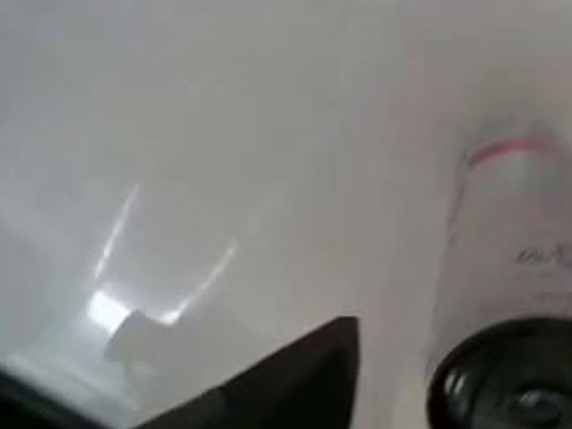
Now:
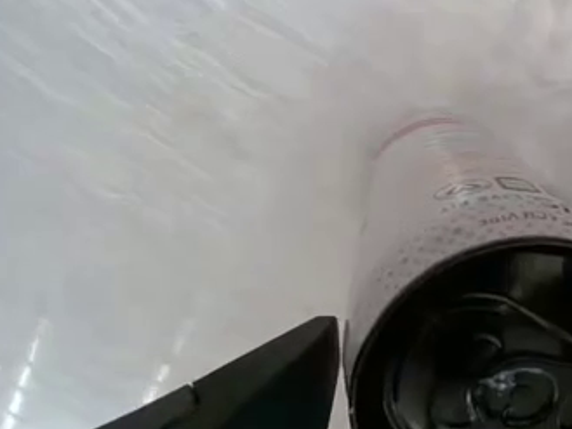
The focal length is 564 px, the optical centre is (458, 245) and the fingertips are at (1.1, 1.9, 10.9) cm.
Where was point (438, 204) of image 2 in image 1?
[510, 266]
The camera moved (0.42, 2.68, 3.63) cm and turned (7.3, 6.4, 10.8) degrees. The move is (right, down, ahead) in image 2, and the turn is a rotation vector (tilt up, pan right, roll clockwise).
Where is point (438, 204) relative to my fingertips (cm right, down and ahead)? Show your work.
Match in image 1: (510, 266)
Lens distortion: small
Corrected for the turn = (510, 266) rotated by (-7.3, -6.4, -10.8) degrees = (457, 334)
Parallax in y = 334 - 204 = 130 px
Pixels from centre = 334 - 245 = 89 px
Depth = (focal length * move down - pixels from centre * move ahead) / parallax = (564 * 2.68 - 89 * 3.63) / 130 = (1511.52 - 323.07) / 130 = 1188.45 / 130 = 9.1 cm
Right of the camera = (x - centre x) * depth / focal length = (438 - 458) * 9.1 / 564 = -0.3 cm
Down from the camera = (y - centre y) * depth / focal length = (204 - 245) * 9.1 / 564 = -0.7 cm
From the fingertips = (right, down, depth) - fingertips = (-0.3, -0.7, 9.1) - (1.1, 1.9, 10.9) = (-1.4, -2.6, -1.8) cm
Between the fingers? no
